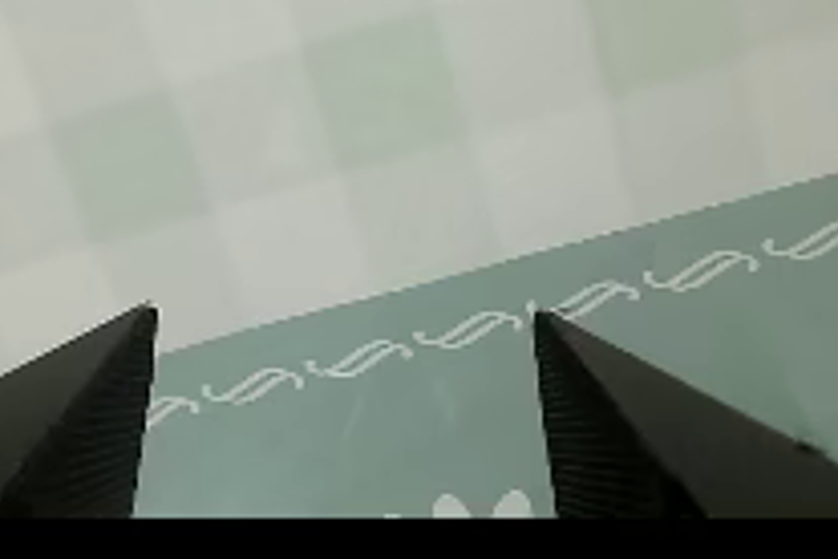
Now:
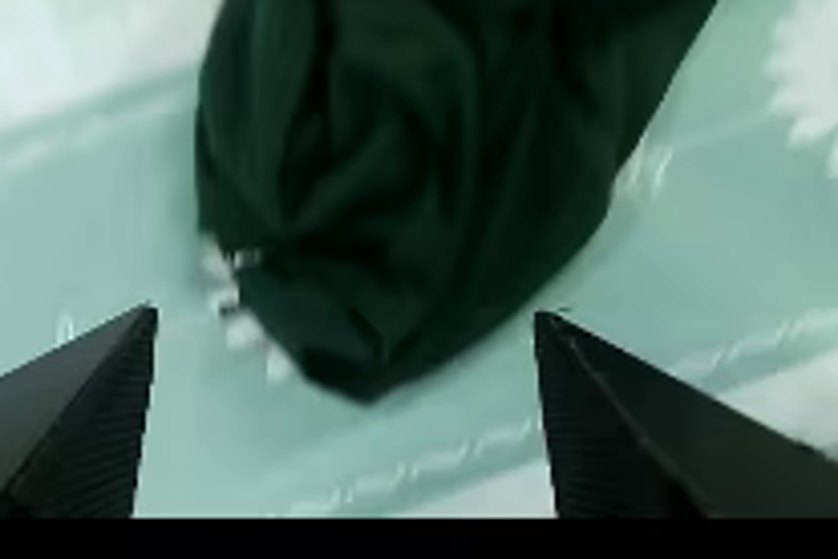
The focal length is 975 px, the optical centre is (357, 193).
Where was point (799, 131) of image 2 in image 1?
out of view
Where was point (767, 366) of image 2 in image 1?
out of view
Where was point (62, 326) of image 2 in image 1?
out of view
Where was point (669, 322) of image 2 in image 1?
out of view
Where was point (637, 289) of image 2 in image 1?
out of view
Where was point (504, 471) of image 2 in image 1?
out of view
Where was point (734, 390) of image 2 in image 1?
out of view
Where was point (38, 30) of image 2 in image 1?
[68, 266]
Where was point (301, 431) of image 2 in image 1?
out of view
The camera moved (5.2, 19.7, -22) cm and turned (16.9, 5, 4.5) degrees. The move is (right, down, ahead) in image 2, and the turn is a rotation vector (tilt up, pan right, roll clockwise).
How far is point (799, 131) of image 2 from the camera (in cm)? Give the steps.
Same point in image 1: out of view, so can't triangulate
Estimated depth ~ 49.7 cm
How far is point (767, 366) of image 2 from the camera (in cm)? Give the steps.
Same point in image 1: out of view, so can't triangulate
Estimated depth ~ 49.2 cm
